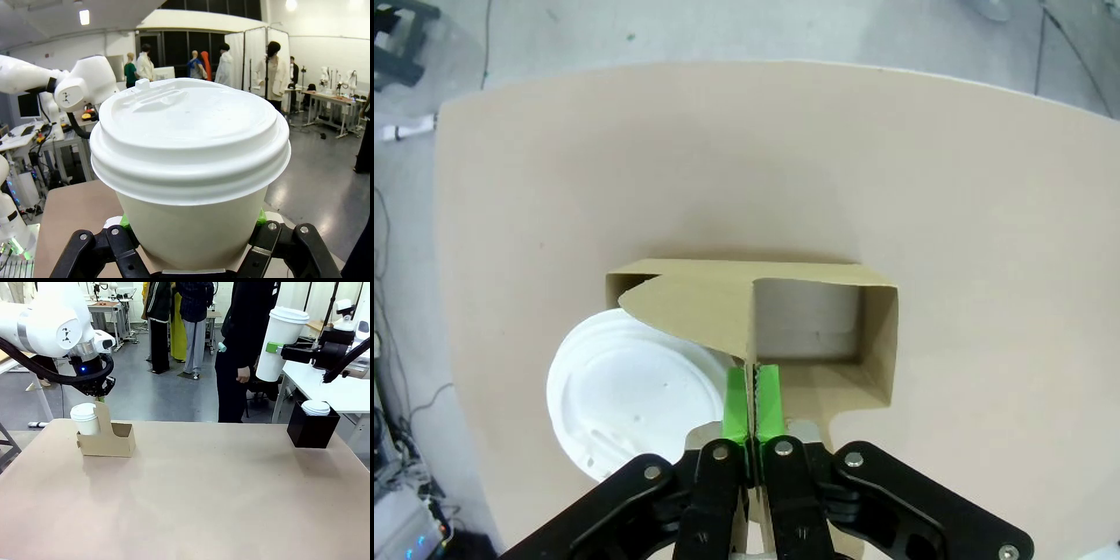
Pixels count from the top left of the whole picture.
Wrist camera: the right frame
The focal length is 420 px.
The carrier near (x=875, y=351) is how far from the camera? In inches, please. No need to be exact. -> 12 inches
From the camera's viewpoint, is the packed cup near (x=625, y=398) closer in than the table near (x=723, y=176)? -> yes
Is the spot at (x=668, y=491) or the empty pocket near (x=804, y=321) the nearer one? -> the spot at (x=668, y=491)
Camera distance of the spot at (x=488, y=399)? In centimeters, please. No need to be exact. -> 36 centimeters
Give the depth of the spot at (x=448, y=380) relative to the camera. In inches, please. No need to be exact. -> 50 inches
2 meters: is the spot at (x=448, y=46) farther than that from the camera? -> no
